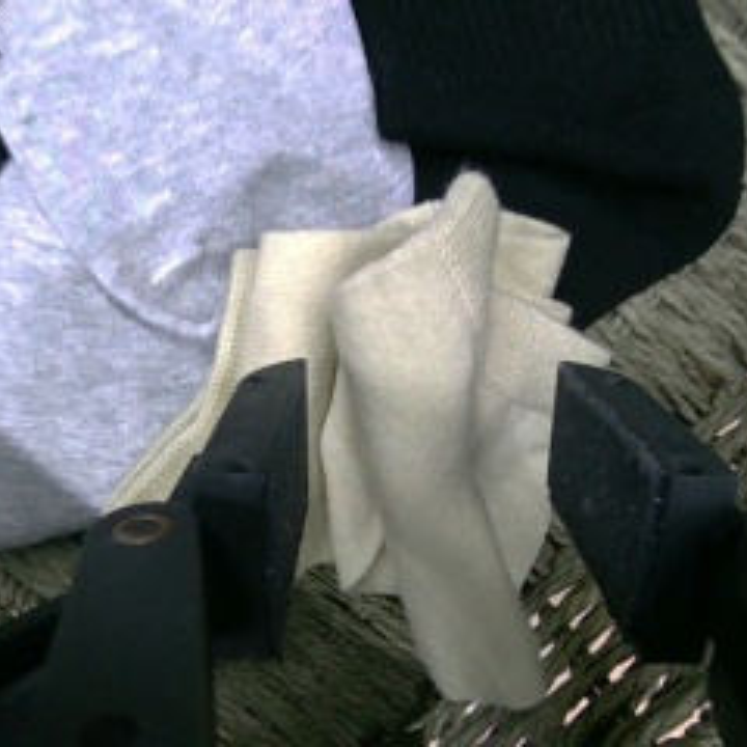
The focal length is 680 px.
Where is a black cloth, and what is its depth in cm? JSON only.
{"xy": [574, 98], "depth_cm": 14.8}
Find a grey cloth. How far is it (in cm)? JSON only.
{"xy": [182, 110], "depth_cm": 13.2}
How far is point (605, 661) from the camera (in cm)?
12.4
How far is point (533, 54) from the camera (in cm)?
14.7
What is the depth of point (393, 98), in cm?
14.4
